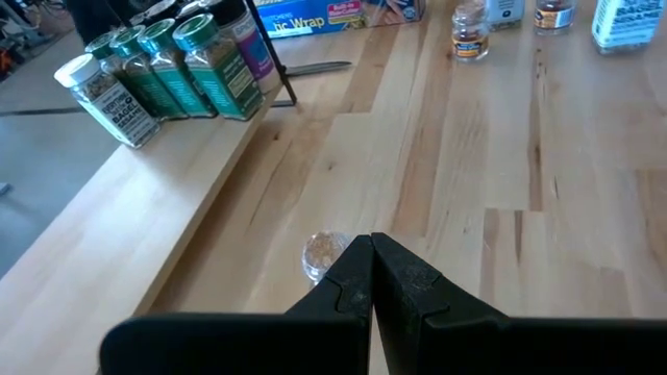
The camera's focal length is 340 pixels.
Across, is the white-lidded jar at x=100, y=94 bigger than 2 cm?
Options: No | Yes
Yes
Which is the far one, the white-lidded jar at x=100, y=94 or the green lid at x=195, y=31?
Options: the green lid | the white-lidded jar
the white-lidded jar
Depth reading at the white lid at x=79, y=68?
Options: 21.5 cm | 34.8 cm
34.8 cm
